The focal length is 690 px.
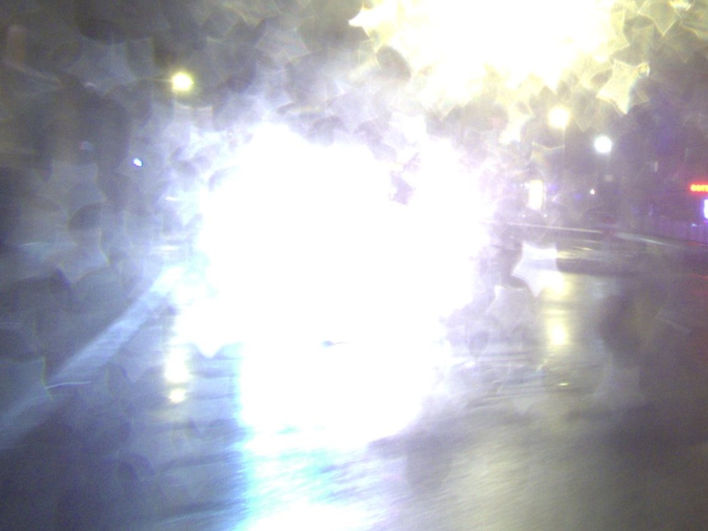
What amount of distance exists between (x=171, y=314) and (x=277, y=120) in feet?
94.5

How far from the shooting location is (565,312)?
936 cm

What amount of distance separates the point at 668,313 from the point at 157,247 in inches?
586

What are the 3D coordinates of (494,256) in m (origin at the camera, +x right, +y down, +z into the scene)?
(3.78, -0.21, 18.00)

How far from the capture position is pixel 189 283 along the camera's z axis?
12903 millimetres

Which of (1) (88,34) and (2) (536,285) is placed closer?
(2) (536,285)

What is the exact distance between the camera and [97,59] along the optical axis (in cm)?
1632

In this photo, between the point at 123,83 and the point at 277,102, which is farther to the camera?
the point at 277,102

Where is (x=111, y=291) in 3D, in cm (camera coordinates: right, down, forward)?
(-358, 34, 1095)

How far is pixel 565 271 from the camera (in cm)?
1494

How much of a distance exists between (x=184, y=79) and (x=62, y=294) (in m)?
31.1

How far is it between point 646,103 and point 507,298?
59.0 m

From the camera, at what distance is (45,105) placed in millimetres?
12671

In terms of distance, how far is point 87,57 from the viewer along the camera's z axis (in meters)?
15.9

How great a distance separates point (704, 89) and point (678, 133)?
172 inches

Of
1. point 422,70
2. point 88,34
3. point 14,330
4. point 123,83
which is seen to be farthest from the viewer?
point 422,70

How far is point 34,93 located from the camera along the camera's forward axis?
12480 mm

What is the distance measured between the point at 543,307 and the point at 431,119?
66.2 metres

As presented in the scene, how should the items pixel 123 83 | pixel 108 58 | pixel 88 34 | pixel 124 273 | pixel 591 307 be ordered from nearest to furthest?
pixel 591 307, pixel 124 273, pixel 88 34, pixel 108 58, pixel 123 83

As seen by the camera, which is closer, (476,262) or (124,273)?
(124,273)

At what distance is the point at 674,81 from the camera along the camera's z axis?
57060 millimetres

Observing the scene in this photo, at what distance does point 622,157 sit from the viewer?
217 feet

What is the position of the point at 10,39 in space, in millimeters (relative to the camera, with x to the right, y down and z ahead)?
(-4848, -3131, 10246)
